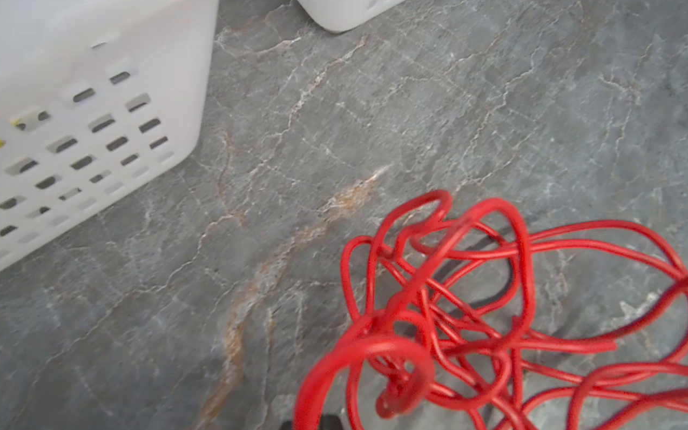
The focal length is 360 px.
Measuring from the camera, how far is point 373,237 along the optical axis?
0.155 m

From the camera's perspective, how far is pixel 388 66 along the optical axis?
0.620 feet

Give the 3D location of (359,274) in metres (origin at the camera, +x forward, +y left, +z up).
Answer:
(0.149, -0.005, -0.023)

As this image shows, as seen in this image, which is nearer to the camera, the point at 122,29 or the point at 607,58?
the point at 122,29

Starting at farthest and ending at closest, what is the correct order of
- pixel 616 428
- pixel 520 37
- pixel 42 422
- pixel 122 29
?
1. pixel 520 37
2. pixel 616 428
3. pixel 42 422
4. pixel 122 29

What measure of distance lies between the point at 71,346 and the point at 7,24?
10.6cm

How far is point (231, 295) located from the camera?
0.138m

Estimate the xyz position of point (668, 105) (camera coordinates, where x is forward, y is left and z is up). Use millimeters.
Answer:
(207, -162, 51)

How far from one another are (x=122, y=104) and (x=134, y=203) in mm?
58

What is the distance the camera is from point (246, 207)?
15.2 cm

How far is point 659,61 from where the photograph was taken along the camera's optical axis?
21.8cm

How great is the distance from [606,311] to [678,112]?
0.113 m

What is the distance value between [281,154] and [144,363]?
0.316 feet

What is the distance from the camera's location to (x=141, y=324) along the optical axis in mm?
129

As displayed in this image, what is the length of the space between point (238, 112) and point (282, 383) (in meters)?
0.112

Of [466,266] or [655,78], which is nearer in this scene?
[466,266]

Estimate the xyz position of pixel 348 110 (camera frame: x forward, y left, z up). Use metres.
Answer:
(0.177, -0.001, 0.046)

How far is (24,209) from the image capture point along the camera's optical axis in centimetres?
10.6

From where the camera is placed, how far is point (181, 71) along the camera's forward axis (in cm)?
10.7

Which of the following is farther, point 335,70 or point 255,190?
point 335,70

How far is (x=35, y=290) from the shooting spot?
0.126 metres

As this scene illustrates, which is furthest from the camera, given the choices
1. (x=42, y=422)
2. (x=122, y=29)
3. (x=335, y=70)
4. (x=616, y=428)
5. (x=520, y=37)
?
(x=520, y=37)

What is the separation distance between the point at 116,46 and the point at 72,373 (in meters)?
0.108
